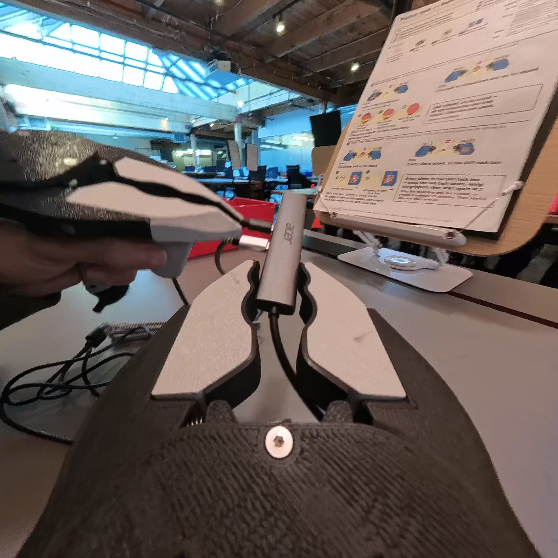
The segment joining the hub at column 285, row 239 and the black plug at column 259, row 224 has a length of 23 millimeters.
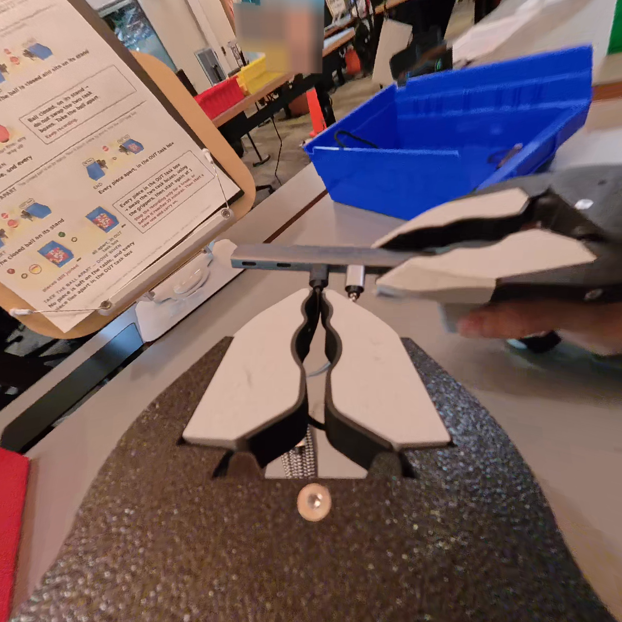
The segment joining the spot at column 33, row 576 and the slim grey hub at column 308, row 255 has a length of 399 millimeters.
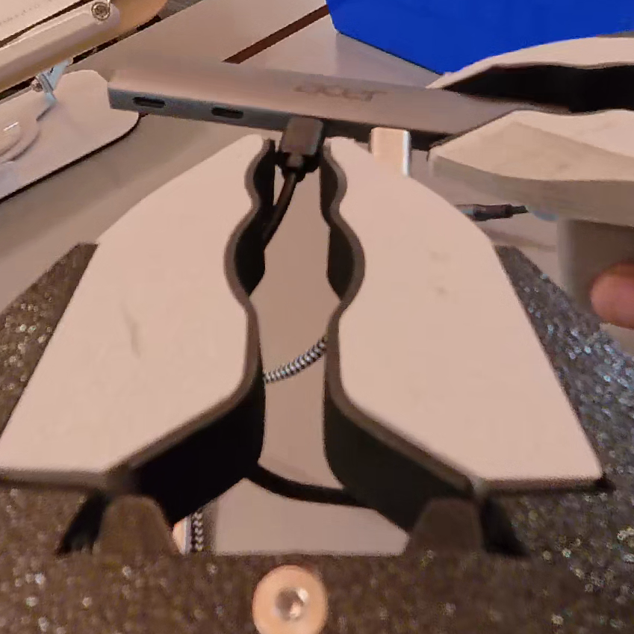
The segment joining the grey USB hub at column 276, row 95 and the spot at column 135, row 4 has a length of 291 millimeters.
